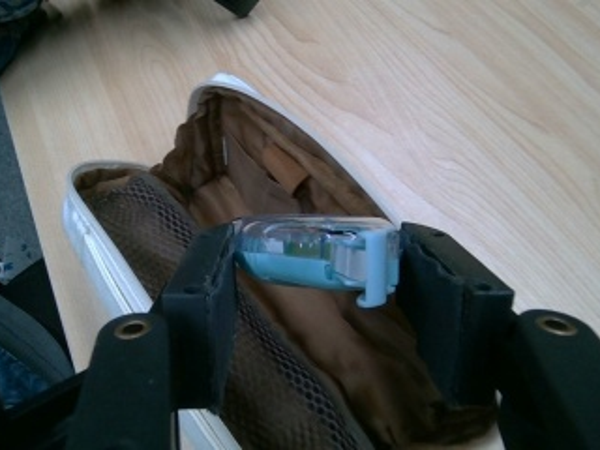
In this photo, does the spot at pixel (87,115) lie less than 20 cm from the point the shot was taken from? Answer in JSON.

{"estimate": false}

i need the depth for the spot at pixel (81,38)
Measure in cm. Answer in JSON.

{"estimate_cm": 35.8}

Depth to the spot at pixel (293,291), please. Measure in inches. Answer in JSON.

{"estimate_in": 9.5}

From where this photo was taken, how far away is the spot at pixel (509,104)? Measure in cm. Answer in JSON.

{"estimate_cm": 30.8}

